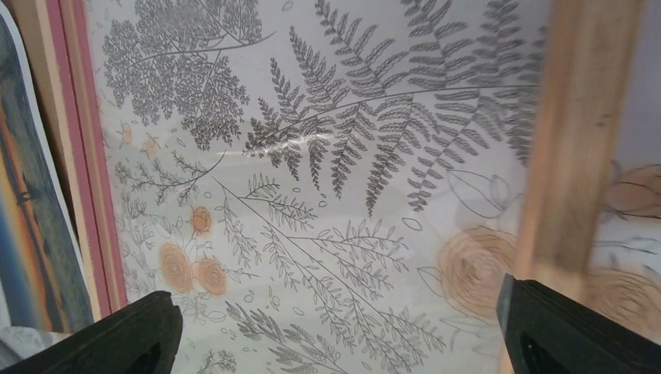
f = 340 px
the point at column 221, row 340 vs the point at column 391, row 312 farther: the point at column 221, row 340
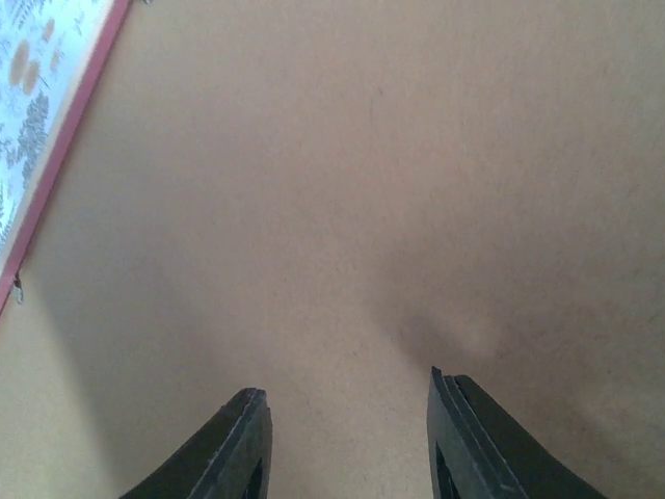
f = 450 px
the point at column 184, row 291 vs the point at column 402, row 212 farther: the point at column 184, row 291
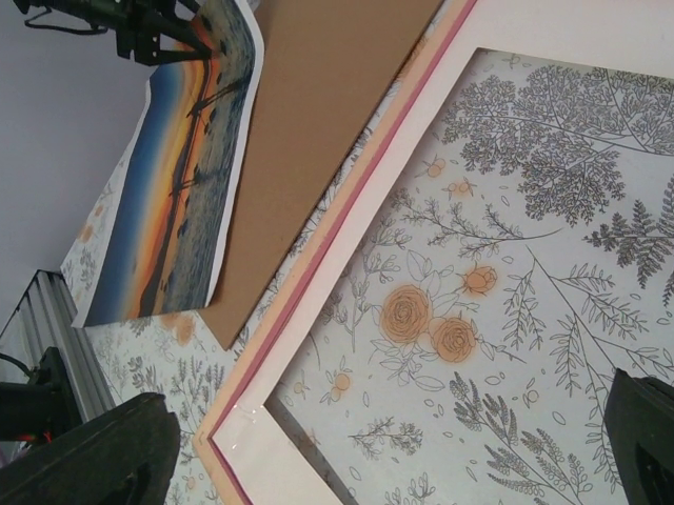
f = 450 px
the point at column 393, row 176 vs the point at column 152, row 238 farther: the point at column 152, row 238
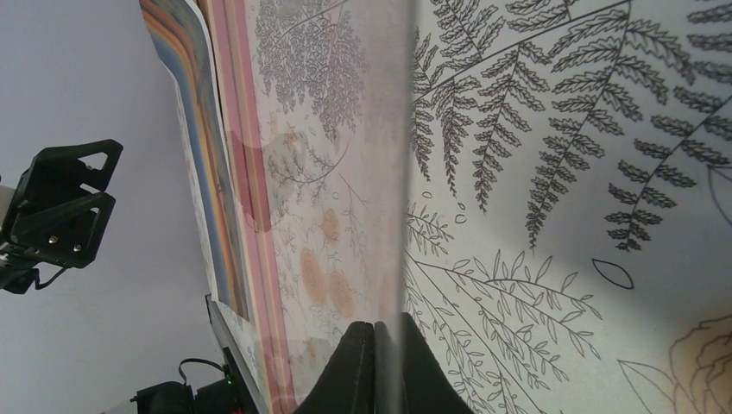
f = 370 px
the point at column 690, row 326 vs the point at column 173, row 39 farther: the point at column 173, row 39
